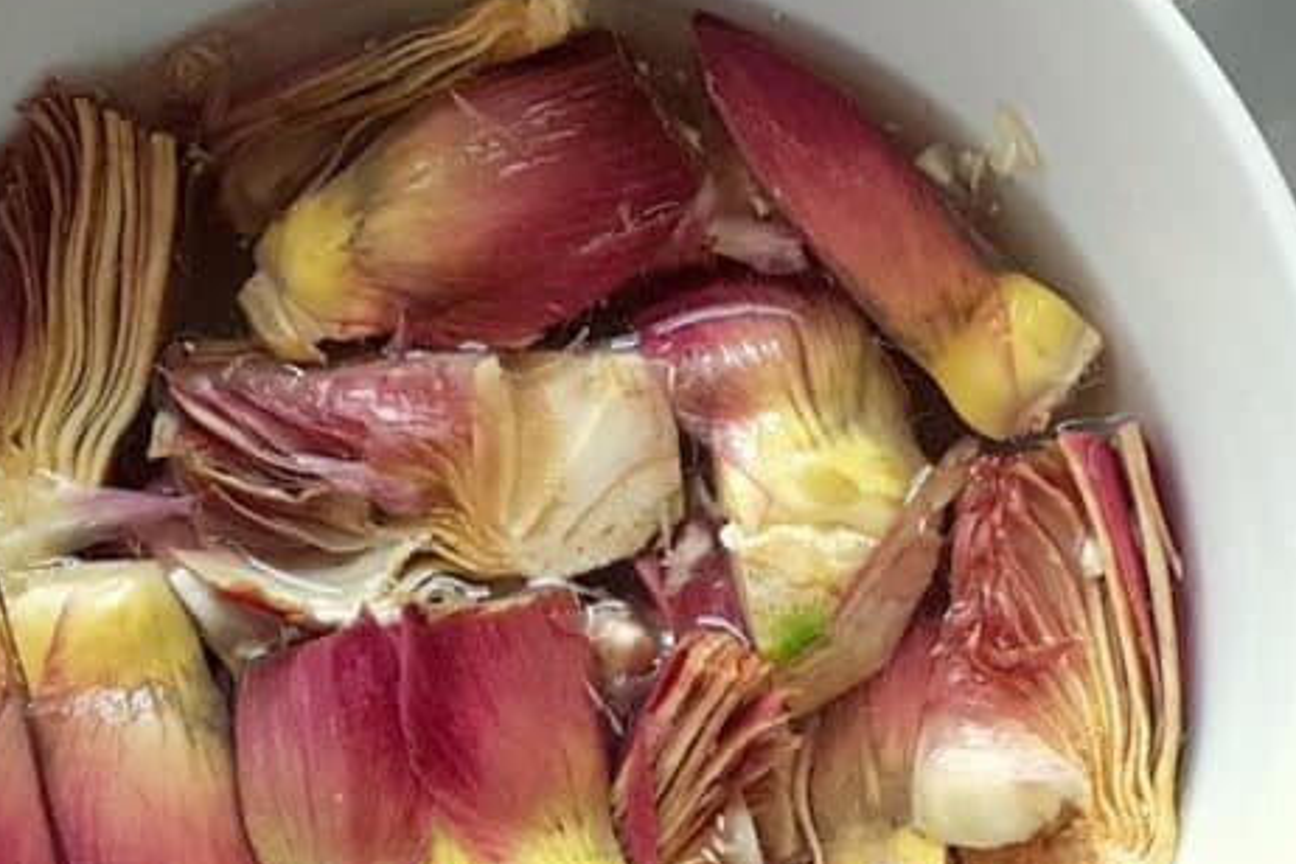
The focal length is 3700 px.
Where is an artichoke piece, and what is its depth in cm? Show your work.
Location: (419, 461)
Edge pixels: (155, 450), (680, 472)
Span in the image = √((680 − 155)² + (472 − 450)²) = 525 px
Physical span ≈ 5.7 cm
Distance = focal length × physical span ÷ span in the image = 3700 × 5.7 ÷ 525 = 40.2 cm
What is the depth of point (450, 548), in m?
0.405
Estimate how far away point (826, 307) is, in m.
0.415
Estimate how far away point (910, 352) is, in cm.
41.7
